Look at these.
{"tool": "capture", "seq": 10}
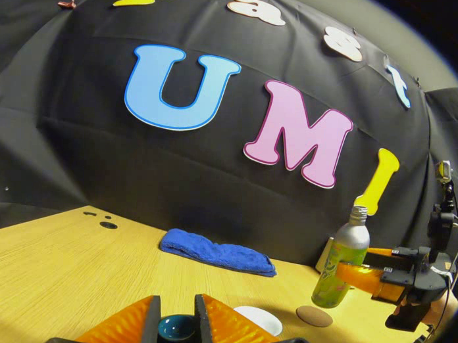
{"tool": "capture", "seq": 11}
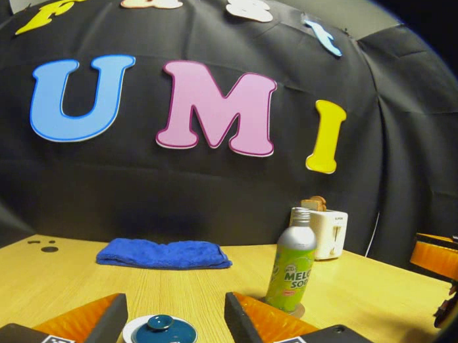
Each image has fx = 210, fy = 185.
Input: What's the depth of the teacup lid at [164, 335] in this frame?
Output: About 138 millimetres
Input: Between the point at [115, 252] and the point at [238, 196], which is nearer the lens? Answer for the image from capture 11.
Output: The point at [115, 252]
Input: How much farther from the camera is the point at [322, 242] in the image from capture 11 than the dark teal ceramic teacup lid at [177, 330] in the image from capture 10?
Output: 524 millimetres
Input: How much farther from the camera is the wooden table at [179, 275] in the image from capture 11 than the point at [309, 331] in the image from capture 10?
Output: 162 millimetres
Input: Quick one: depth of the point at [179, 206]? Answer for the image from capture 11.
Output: About 655 millimetres
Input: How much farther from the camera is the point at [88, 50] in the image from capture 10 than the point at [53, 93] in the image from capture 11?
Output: 73 millimetres
